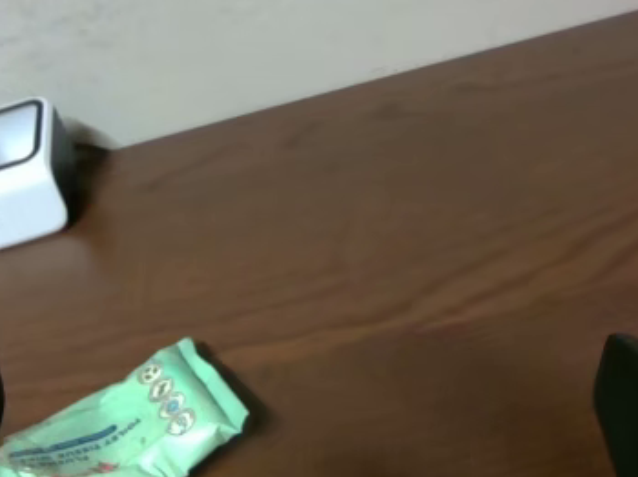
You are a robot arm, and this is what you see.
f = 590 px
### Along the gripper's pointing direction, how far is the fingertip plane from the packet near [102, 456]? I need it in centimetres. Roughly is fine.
12 cm

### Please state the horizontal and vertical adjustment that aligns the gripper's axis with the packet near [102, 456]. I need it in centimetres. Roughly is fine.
left 9 cm; down 15 cm

